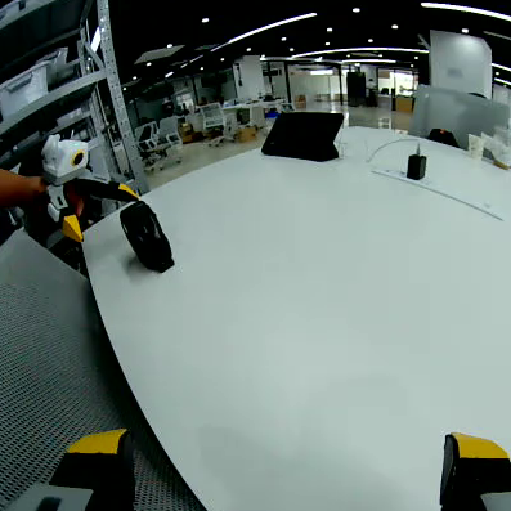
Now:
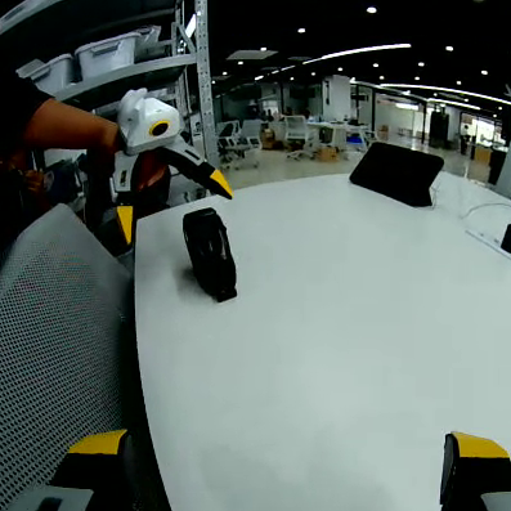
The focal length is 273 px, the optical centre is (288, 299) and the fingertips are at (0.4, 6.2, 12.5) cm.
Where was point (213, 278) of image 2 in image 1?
[152, 255]
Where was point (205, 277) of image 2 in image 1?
[145, 256]
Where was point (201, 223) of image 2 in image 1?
[135, 214]
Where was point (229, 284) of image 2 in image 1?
[167, 256]
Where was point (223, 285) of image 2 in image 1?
[162, 259]
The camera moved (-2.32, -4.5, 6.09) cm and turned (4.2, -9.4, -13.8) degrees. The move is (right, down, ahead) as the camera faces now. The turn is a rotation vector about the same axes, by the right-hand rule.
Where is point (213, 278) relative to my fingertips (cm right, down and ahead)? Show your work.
Same point in image 1: (152, 255)
Lens distortion: too large to triangulate
Estimated depth: about 29.6 cm
Right of the camera: about -8.4 cm
Down from the camera: about -2.4 cm
From the fingertips = (right, down, depth) - fingertips = (-8.4, -2.4, 29.6) - (0.4, 6.2, 12.5) = (-8.8, -8.6, 17.1) cm
Would closing now pinch that exact spot? no
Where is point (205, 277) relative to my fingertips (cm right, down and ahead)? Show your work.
Same point in image 1: (145, 256)
Lens distortion: too large to triangulate
Estimated depth: about 29.8 cm
Right of the camera: about -9.4 cm
Down from the camera: about -2.6 cm
From the fingertips = (right, down, depth) - fingertips = (-9.4, -2.6, 29.8) - (0.4, 6.2, 12.5) = (-9.8, -8.8, 17.3) cm
Would closing now pinch that exact spot? no
